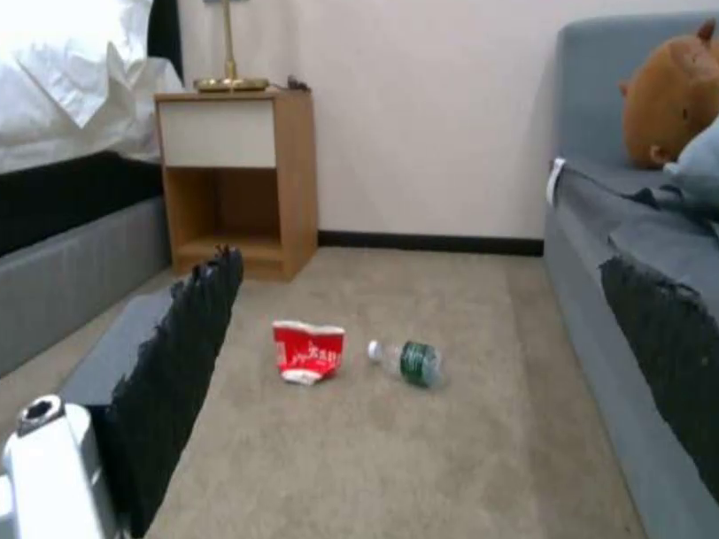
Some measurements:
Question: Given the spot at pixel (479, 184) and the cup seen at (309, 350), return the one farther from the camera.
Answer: The spot at pixel (479, 184).

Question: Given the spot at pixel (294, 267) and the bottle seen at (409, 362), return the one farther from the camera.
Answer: The spot at pixel (294, 267).

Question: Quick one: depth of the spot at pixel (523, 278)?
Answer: 1319 millimetres.

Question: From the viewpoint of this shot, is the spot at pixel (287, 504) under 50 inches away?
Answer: Yep.

